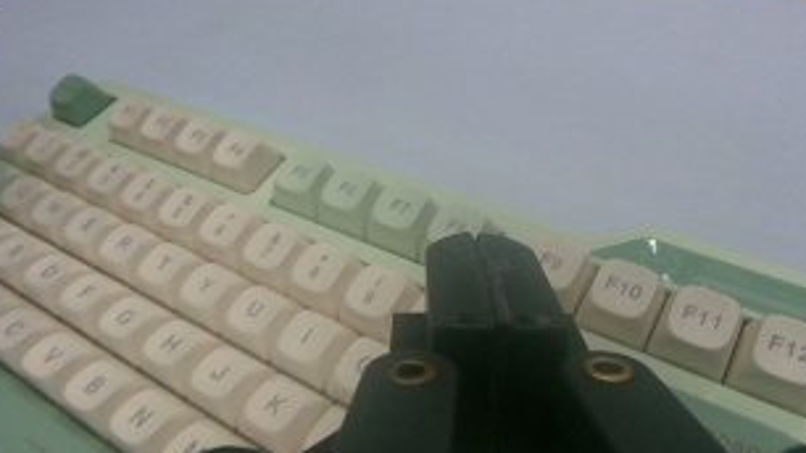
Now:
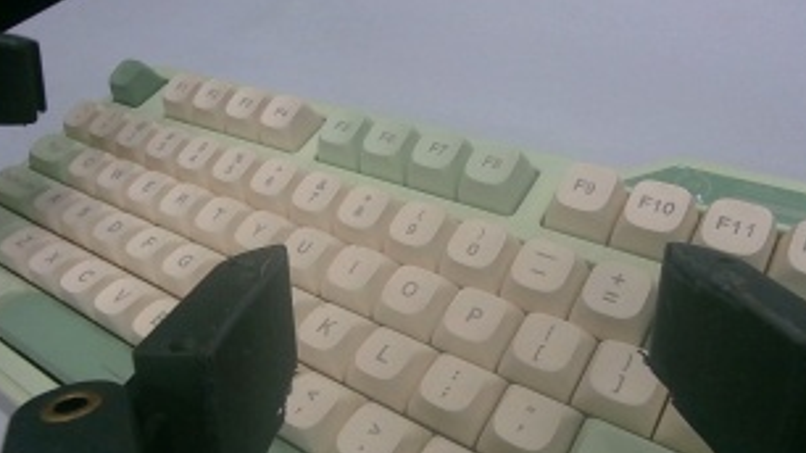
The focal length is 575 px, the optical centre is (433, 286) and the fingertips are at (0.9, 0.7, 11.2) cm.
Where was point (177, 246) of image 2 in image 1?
[118, 298]
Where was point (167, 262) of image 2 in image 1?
[105, 317]
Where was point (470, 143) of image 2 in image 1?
[434, 202]
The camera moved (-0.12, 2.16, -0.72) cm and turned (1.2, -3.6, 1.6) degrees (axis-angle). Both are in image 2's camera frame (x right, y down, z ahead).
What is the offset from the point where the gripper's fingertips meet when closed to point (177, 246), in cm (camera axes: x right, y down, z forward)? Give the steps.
Match in image 1: (118, 298)
Lens distortion: small
Corrected for the turn = (118, 298) rotated by (-1.2, 3.6, -1.6) degrees = (164, 318)
Parallax in y = 318 - 246 = 72 px
Pixels from centre = 318 - 286 = 32 px
Depth = (focal length · move down - pixels from centre · move ahead) / parallax = (575 · 2.16 - 32 · (-0.72)) / 72 = (1242 - (-23.04)) / 72 = 1265.04 / 72 = 17.6 cm
Right of the camera = (x - centre x) · depth / focal length = (177 - 433) · 17.6 / 575 = -7.8 cm
Down from the camera = (y - centre y) · depth / focal length = (246 - 286) · 17.6 / 575 = -1.2 cm
Offset = (right, down, depth) - fingertips = (-7.8, -1.2, 17.6) - (0.9, 0.7, 11.2) = (-8.7, -1.9, 6.4) cm
Would closing now pinch that exact spot? no
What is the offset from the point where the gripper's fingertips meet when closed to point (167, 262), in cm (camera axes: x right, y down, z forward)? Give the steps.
Match in image 1: (105, 317)
Lens distortion: small
Corrected for the turn = (105, 317) rotated by (-1.2, 3.6, -1.6) degrees = (152, 336)
Parallax in y = 336 - 262 = 74 px
Pixels from centre = 336 - 286 = 50 px
Depth = (focal length · move down - pixels from centre · move ahead) / parallax = (575 · 2.16 - 50 · (-0.72)) / 74 = (1242 - (-36)) / 74 = 1278 / 74 = 17.3 cm
Right of the camera = (x - centre x) · depth / focal length = (167 - 433) · 17.3 / 575 = -8.0 cm
Down from the camera = (y - centre y) · depth / focal length = (262 - 286) · 17.3 / 575 = -0.7 cm
Offset = (right, down, depth) - fingertips = (-8.0, -0.7, 17.3) - (0.9, 0.7, 11.2) = (-8.9, -1.4, 6.1) cm
Would closing now pinch that exact spot? no
